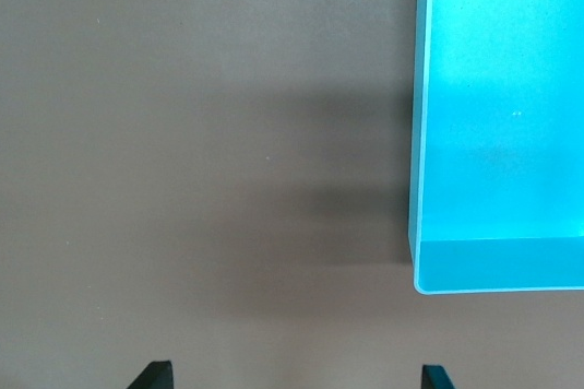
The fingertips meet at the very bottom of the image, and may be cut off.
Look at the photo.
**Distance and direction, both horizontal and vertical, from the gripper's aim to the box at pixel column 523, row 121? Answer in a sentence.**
Move 22.4 centimetres right and 13.3 centimetres up to align with the box at pixel column 523, row 121.

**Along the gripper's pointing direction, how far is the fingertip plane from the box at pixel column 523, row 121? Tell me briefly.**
Estimated 30.7 centimetres.

